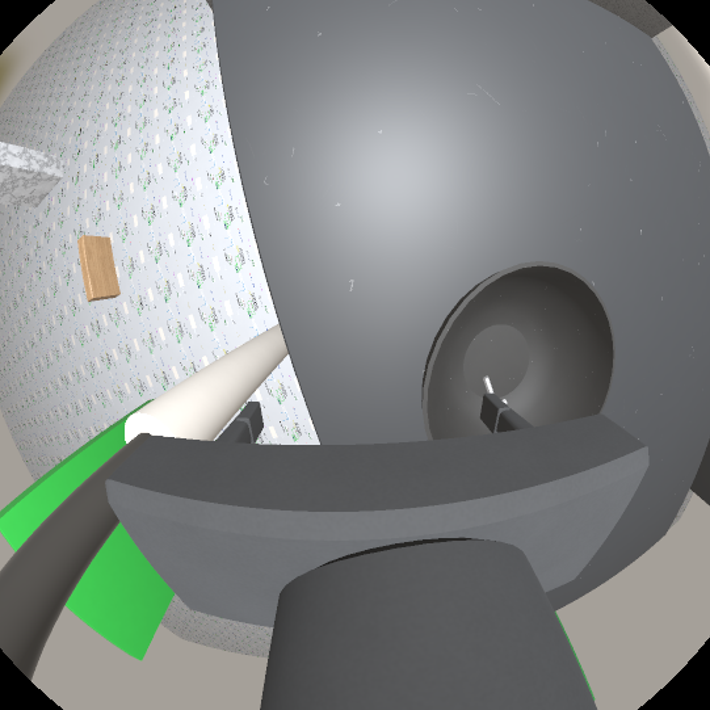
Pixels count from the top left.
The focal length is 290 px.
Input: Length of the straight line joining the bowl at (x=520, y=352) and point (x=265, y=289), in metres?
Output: Approx. 1.093 m
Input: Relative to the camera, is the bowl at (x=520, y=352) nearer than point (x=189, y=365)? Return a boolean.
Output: True
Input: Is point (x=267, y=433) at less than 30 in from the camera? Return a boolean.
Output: False
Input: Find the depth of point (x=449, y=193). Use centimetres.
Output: Approx. 20.1 cm
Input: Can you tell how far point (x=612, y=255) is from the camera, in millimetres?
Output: Approx. 207 mm
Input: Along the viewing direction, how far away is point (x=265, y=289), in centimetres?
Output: Approx. 114.7 cm
